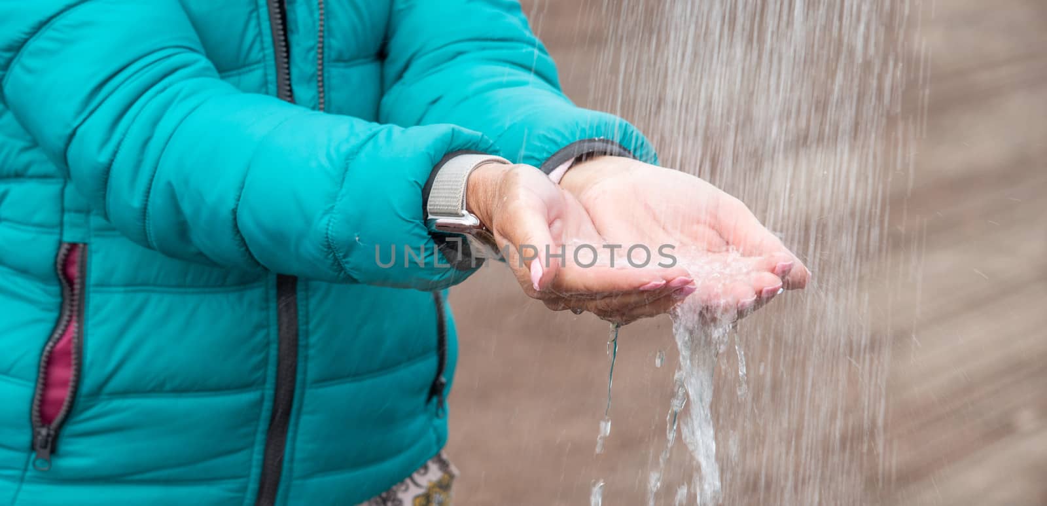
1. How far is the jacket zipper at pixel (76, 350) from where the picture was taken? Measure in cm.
102.8 cm
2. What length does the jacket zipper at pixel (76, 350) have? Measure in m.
0.155 m
